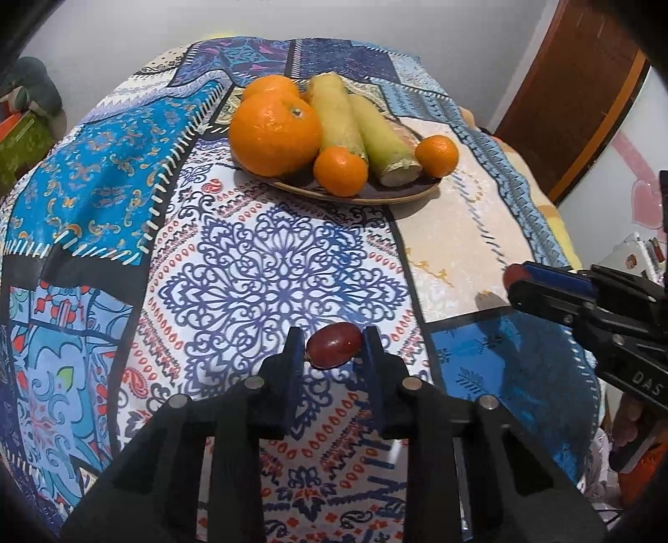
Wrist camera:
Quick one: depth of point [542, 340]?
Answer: The depth of point [542, 340] is 155 mm.
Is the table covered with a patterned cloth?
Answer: Yes, a patterned cloth covers the table.
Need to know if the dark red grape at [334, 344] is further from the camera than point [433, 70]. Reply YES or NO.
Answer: NO
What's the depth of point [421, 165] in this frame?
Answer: The scene depth at point [421, 165] is 177 mm.
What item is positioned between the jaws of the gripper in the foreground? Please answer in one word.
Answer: Grape
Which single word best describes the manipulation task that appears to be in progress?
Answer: Grasping
